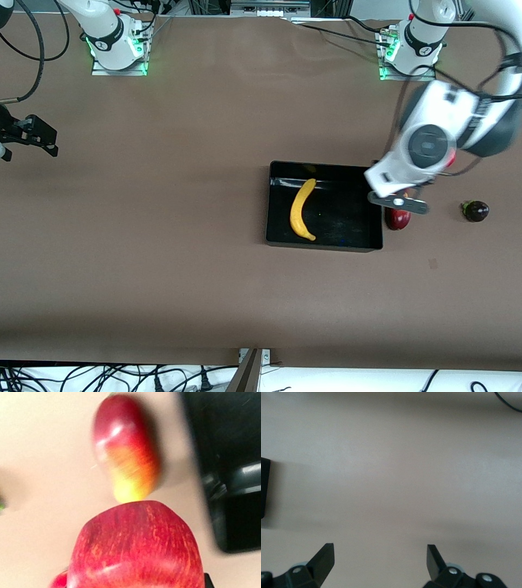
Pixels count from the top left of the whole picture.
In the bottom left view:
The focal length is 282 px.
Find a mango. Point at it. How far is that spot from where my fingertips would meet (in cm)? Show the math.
Where the fingertips would meet: at (142, 586), depth ~ 16.4 cm
Mango: at (126, 455), depth ~ 28.1 cm
Forward = object depth - fingertip depth = 28.1 - 16.4 = 11.7 cm
Right of the fingertips ~ -2.3 cm
Down from the fingertips ~ -8.7 cm
Total distance = sqrt(forward**2 + right**2 + down**2) = sqrt(11.7**2 + (-2.3)**2 + (-8.7)**2) = 14.8 cm
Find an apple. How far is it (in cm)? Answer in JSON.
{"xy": [135, 575], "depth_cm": 11.2}
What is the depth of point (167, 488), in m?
0.350
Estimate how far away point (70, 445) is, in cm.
34.3
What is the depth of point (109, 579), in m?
0.112
